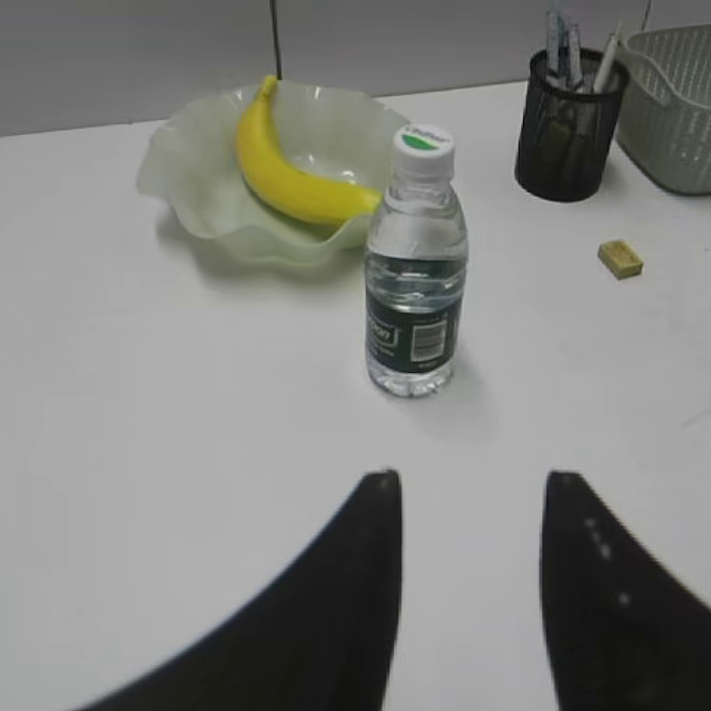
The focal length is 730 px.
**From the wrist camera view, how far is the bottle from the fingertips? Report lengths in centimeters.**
Roughly 28.0 centimeters.

